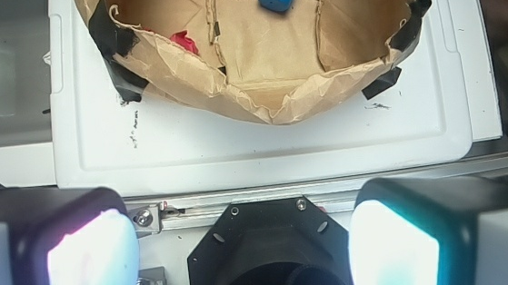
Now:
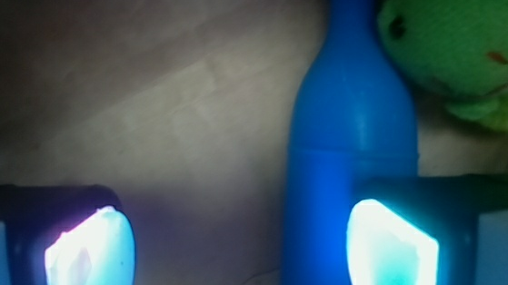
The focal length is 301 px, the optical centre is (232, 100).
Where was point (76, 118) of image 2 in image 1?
out of view
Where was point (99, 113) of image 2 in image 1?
out of view
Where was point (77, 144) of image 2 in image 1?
out of view
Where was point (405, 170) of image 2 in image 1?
out of view
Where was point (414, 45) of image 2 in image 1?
out of view
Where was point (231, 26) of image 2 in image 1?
out of view
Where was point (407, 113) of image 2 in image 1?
out of view
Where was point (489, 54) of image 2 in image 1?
out of view
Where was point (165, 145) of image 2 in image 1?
out of view
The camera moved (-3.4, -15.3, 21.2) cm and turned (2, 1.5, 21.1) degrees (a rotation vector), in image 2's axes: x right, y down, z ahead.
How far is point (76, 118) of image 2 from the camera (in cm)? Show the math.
Same point in image 1: out of view, so can't triangulate
Depth ≈ 9.6 cm
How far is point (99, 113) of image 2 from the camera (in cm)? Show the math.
Same point in image 1: out of view, so can't triangulate
Depth ≈ 9.7 cm
